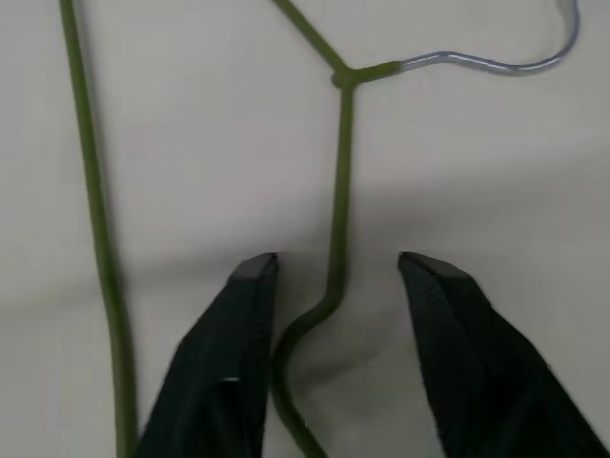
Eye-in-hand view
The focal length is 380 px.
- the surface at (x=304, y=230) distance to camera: 4.2in
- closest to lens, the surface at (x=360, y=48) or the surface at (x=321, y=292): the surface at (x=321, y=292)
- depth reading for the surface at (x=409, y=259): 3.5in
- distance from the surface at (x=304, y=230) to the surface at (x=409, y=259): 1.2in
